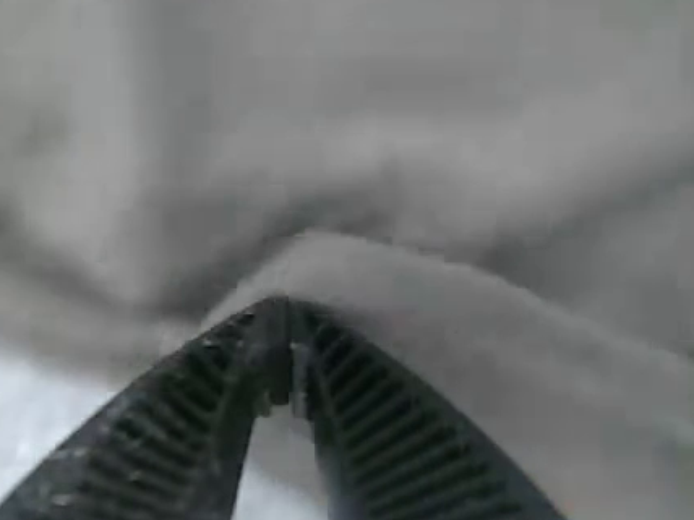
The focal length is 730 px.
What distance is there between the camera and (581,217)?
0.428ft

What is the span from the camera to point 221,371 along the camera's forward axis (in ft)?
0.370

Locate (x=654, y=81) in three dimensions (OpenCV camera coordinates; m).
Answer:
(0.050, -0.029, 0.121)

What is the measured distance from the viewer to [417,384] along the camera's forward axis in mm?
109

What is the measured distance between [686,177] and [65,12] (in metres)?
0.107

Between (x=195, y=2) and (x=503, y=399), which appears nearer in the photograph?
(x=195, y=2)

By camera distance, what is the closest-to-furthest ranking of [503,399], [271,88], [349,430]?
[349,430] → [271,88] → [503,399]

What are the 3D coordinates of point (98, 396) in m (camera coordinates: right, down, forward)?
(-0.049, 0.027, 0.147)

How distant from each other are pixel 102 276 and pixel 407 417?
6.5 cm

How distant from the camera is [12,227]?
13.4 centimetres

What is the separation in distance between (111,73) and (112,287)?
4.0 centimetres

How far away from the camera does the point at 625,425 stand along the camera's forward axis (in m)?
0.146

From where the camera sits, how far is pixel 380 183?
12.9cm

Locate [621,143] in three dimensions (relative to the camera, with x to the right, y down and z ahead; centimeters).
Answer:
(4.6, -2.0, 12.4)

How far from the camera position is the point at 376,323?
13.7 cm

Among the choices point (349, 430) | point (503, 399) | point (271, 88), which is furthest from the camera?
point (503, 399)

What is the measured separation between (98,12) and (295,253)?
0.171 feet

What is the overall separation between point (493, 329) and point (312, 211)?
0.133 feet

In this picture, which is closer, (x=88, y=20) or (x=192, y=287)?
(x=88, y=20)

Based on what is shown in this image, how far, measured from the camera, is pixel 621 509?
15.3cm

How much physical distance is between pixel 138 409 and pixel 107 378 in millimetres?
47

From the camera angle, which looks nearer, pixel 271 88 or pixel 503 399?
pixel 271 88

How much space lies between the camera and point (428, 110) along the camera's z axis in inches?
4.86
